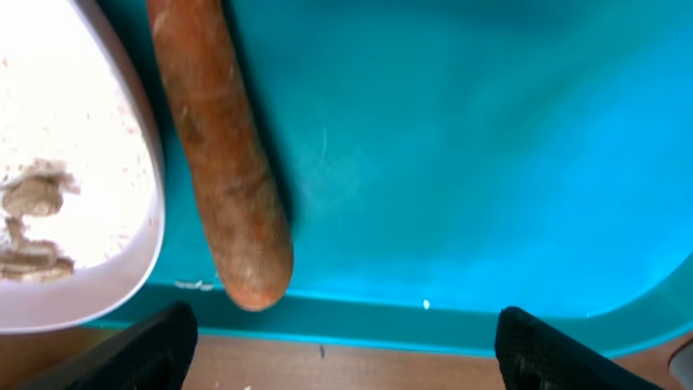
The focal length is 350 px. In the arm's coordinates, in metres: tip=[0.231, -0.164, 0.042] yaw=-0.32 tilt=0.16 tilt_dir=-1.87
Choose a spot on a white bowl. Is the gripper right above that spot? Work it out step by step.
White bowl: at (56, 304)
Where the gripper would land: (345, 212)
Offset right in the image ≈ -0.122 m
Offset up in the image ≈ -0.042 m
Image right, in the arm's axes = (cos(yaw), sin(yaw)) = (cos(-0.32), sin(-0.32)) = (0.949, -0.315)
Image up, in the arm's axes = (-sin(yaw), cos(yaw)) = (0.315, 0.949)
Move = offset right · image right + offset up · image up = -0.122 · (0.949, -0.315) + (-0.042) · (0.315, 0.949) = (-0.129, -0.001) m
Goal = tip + move = (0.231, -0.164) + (-0.129, -0.001) = (0.102, -0.165) m
Distance to move = √((-0.129)² + (-0.001)²) = 0.129 m
Lined up (within 0.02 m)? 0.129 ≥ 0.02, so no
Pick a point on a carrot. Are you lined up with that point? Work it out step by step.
Carrot: at (239, 206)
Where the gripper would land: (345, 212)
Offset right in the image ≈ -0.030 m
Offset up in the image ≈ 0.018 m
Image right, in the arm's axes = (cos(yaw), sin(yaw)) = (cos(-0.32), sin(-0.32)) = (0.949, -0.315)
Image up, in the arm's axes = (-sin(yaw), cos(yaw)) = (0.315, 0.949)
Move = offset right · image right + offset up · image up = -0.030 · (0.949, -0.315) + 0.018 · (0.315, 0.949) = (-0.023, 0.027) m
Goal = tip + move = (0.231, -0.164) + (-0.023, 0.027) = (0.208, -0.137) m
Distance to move = √((-0.023)² + 0.027²) = 0.035 m
Lined up (within 0.02 m)? 0.035 ≥ 0.02, so no
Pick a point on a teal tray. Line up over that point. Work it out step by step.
Teal tray: at (474, 122)
Where the gripper would land: (345, 212)
Offset right in the image ≈ 0.041 m
Offset up in the image ≈ 0.037 m
Image right, in the arm's axes = (cos(yaw), sin(yaw)) = (cos(-0.32), sin(-0.32)) = (0.949, -0.315)
Image up, in the arm's axes = (-sin(yaw), cos(yaw)) = (0.315, 0.949)
Move = offset right · image right + offset up · image up = 0.041 · (0.949, -0.315) + 0.037 · (0.315, 0.949) = (0.051, 0.022) m
Goal = tip + move = (0.231, -0.164) + (0.051, 0.022) = (0.282, -0.142) m
Distance to move = √(0.051² + 0.022²) = 0.056 m
Already lined up (within 0.02 m)? 0.056 ≥ 0.02, so no
